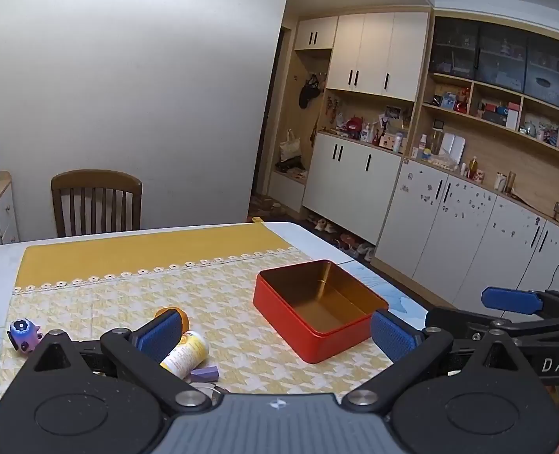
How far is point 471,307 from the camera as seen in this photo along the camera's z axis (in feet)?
5.807

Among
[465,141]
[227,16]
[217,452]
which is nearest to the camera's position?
[217,452]

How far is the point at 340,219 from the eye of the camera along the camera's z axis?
2.741 m

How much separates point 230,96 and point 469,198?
5.582 feet

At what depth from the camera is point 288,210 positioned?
331.2 cm

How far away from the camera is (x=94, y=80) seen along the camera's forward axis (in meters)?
0.957

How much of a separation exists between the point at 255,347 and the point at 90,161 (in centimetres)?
114.9

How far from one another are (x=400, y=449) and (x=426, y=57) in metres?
2.573

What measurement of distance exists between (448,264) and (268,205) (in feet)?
6.691

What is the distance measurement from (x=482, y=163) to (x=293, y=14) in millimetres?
2627

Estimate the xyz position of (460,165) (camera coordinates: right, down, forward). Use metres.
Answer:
(1.453, -0.510, 2.007)

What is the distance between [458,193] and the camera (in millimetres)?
1828

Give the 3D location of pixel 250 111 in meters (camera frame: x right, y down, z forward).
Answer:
(-0.156, -0.621, 1.494)

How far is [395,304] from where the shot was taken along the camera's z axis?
0.624 metres

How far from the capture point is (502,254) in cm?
157.9

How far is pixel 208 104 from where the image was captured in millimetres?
1340

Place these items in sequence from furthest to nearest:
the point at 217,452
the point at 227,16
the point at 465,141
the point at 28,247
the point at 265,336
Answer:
the point at 465,141, the point at 227,16, the point at 28,247, the point at 265,336, the point at 217,452

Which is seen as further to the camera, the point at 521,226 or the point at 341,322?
the point at 521,226

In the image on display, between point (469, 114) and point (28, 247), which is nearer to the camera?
point (28, 247)

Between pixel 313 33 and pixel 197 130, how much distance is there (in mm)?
2269

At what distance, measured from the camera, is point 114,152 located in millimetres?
1147

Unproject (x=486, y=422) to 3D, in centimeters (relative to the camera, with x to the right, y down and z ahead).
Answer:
(4.1, 3.8, 3.7)
